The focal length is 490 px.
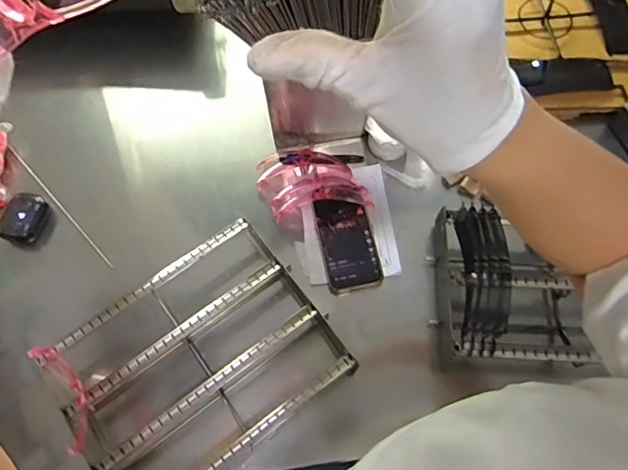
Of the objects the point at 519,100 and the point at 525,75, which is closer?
the point at 519,100

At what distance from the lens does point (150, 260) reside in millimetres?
697

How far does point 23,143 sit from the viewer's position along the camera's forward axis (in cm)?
78.3

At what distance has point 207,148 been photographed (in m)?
0.772

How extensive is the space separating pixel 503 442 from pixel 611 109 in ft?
2.062

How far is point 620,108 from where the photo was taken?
2.405 feet

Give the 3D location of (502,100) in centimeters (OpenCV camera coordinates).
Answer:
(8.8, -6.3, 22.7)

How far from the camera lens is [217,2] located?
18.61 inches

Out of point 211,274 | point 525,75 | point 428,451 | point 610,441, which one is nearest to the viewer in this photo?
point 610,441

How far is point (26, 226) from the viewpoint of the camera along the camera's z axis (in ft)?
2.279

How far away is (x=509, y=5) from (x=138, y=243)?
712 millimetres

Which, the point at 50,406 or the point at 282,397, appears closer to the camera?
the point at 282,397

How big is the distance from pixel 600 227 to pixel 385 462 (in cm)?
22.3

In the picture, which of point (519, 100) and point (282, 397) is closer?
point (519, 100)

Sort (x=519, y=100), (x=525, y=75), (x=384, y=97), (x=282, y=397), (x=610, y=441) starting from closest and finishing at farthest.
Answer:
(x=384, y=97) < (x=519, y=100) < (x=610, y=441) < (x=282, y=397) < (x=525, y=75)

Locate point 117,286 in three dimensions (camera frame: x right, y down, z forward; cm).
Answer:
(-27.2, 7.1, 67.5)

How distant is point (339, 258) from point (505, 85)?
0.455 m

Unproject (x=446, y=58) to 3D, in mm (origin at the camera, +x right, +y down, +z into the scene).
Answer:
(52, -70, 194)

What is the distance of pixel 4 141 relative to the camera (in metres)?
0.750

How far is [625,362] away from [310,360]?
1.315 feet

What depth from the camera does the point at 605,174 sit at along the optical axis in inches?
12.36

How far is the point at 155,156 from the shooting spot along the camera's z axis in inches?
29.82

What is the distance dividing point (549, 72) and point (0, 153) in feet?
2.913
